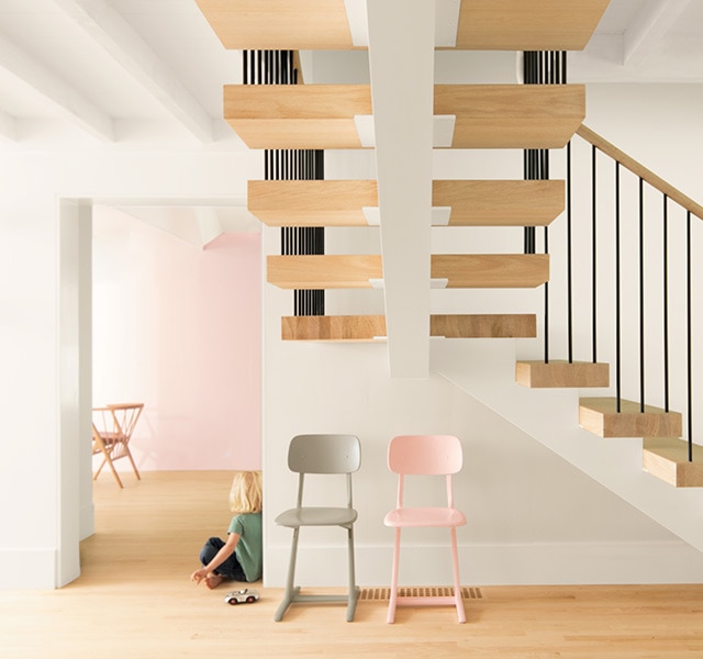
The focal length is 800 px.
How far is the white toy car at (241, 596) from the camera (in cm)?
440.6
